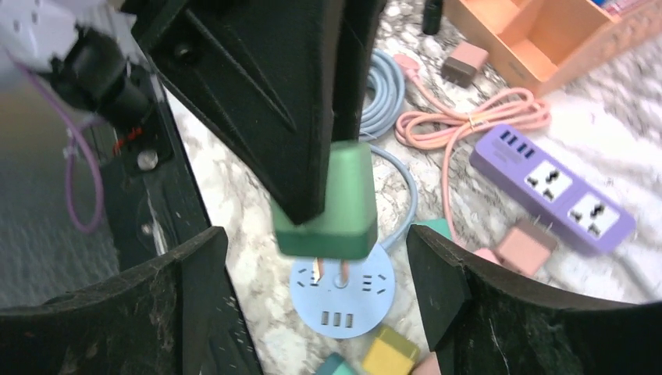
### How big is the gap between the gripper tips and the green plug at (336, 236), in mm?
21

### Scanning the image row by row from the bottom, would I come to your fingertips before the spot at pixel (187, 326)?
No

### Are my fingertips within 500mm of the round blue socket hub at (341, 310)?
Yes

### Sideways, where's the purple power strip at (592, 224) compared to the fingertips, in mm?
right by 253

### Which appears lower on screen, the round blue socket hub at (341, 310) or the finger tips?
The round blue socket hub at (341, 310)

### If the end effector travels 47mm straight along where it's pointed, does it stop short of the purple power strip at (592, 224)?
Yes

